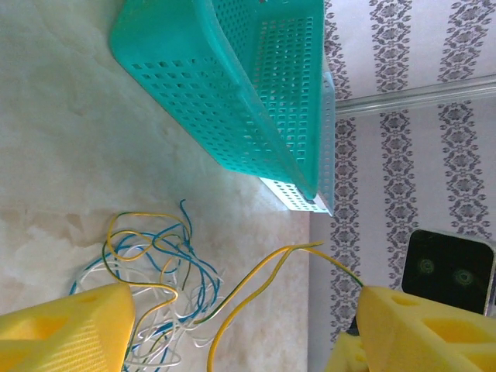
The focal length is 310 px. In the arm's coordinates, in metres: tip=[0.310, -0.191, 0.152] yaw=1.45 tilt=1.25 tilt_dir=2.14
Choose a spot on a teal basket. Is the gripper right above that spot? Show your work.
Teal basket: pixel (231, 66)
Where the gripper would land: left of the picture
Gap right in the picture ≈ 0.046 m
Gap up in the picture ≈ 0.113 m
Picture right, in the arm's axes = (cos(yaw), sin(yaw)) = (cos(1.45), sin(1.45)) = (0.121, 0.993)
Picture up, in the arm's axes = (-sin(yaw), cos(yaw)) = (-0.993, 0.121)
Move = gap right × picture right + gap up × picture up = 0.046 × (0.121, 0.993) + 0.113 × (-0.993, 0.121) = (-0.107, 0.059) m
Goal = tip + move = (0.310, -0.191) + (-0.107, 0.059) = (0.203, -0.132) m
Length of the move = √((-0.107)² + 0.059²) = 0.122 m
Lined up (within 0.02 m)? 0.122 ≥ 0.02, so no
